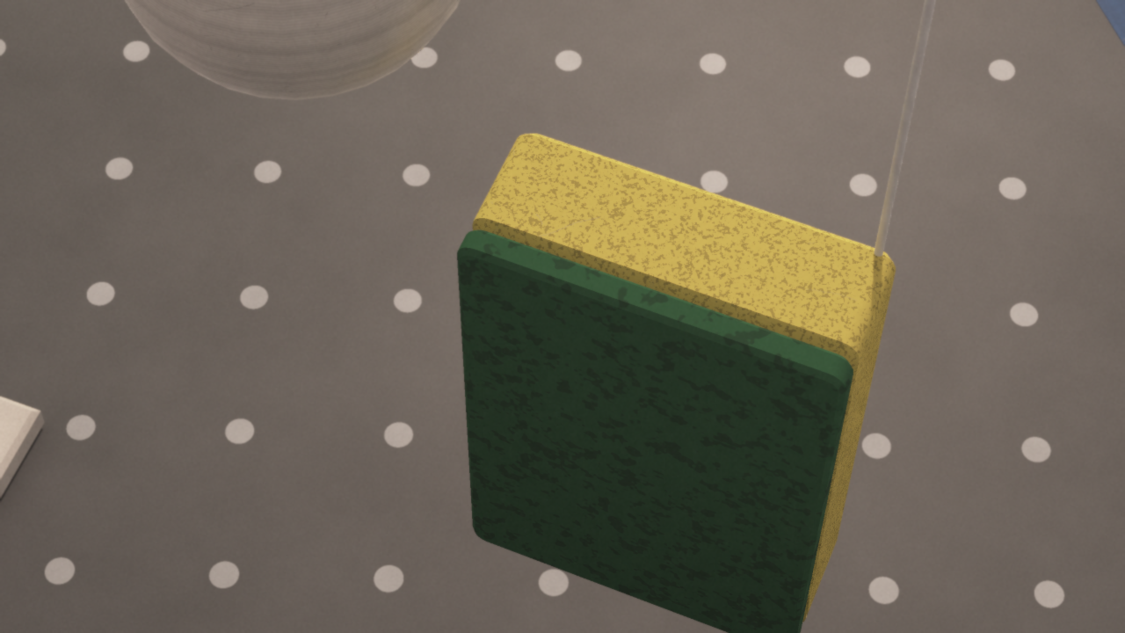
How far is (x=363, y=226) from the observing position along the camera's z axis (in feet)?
2.949

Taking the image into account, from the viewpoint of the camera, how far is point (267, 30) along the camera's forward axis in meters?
0.398

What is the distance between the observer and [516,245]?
0.440 meters

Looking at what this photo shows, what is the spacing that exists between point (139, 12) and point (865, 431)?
486mm

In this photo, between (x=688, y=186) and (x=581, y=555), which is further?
(x=581, y=555)

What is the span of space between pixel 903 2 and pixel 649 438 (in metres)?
0.522

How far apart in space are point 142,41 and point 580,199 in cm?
53.2

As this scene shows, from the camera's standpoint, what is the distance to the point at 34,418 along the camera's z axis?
0.843m

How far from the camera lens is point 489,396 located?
48.1cm

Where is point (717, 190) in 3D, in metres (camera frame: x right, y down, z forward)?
(0.058, -0.047, 0.908)

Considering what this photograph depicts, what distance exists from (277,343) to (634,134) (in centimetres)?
15.8

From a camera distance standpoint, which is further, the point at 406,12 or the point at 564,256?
the point at 564,256

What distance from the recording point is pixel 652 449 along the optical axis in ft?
1.548

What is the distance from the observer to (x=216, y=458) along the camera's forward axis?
2.778ft

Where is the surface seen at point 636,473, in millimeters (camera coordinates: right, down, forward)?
(15, 31, 482)

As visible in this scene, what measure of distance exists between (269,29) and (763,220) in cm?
10.0

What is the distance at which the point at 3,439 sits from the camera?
2.746ft

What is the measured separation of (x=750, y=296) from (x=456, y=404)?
431 millimetres

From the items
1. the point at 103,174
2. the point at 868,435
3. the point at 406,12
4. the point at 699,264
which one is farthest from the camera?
the point at 103,174

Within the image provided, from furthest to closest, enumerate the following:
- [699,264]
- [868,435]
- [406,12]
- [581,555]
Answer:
1. [868,435]
2. [581,555]
3. [699,264]
4. [406,12]

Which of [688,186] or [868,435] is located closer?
[688,186]

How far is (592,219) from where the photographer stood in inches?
17.46

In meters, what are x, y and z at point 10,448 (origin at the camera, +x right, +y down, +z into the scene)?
(-0.188, 0.045, 0.835)
